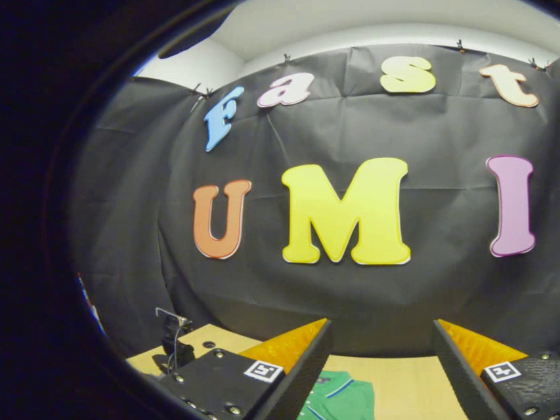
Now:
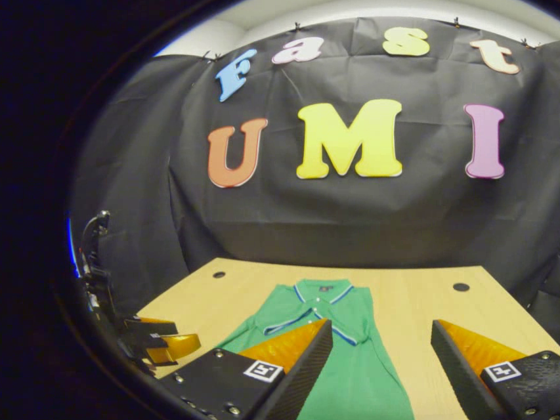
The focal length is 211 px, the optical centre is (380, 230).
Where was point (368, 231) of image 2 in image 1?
[370, 326]
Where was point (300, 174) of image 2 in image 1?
[287, 256]
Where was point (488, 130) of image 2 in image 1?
[516, 191]
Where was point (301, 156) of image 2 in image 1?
[287, 234]
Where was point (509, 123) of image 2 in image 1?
[538, 176]
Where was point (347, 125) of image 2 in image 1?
[340, 196]
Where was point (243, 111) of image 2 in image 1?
[227, 167]
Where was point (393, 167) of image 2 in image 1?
[399, 253]
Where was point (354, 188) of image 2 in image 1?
[352, 278]
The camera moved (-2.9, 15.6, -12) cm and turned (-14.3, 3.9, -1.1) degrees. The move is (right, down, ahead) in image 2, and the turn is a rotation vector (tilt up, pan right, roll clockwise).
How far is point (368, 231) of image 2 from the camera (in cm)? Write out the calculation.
Same point in image 1: (370, 326)
Lens distortion: too large to triangulate
Depth by eye ≈ 70.0 cm
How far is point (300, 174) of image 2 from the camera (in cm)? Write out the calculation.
Same point in image 1: (287, 256)
Lens distortion: too large to triangulate
Depth by eye ≈ 66.0 cm
